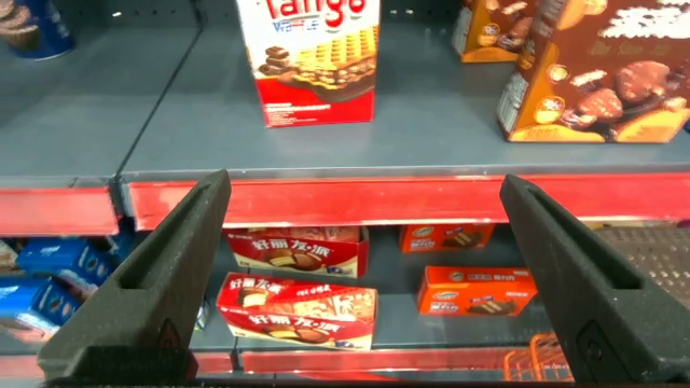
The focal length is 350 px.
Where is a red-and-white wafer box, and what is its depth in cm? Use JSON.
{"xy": [318, 59], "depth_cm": 27.2}
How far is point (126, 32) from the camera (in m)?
0.44
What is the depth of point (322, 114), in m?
0.31
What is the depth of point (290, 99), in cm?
29.3
